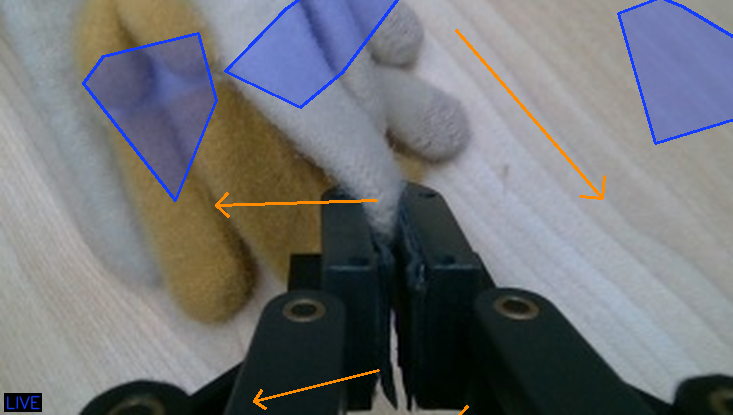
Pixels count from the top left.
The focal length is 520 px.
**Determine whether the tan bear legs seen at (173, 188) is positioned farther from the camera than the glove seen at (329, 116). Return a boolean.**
true

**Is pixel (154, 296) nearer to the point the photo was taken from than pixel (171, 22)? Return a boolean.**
false

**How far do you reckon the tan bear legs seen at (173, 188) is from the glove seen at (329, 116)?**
around 1.8 inches

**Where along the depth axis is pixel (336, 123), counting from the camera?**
around 4.0 inches

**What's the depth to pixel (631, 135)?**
around 7.0 inches

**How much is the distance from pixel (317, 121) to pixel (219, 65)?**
around 1.0 inches

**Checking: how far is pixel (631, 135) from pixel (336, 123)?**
around 4.8 inches

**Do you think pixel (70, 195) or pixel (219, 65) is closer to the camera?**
pixel (219, 65)

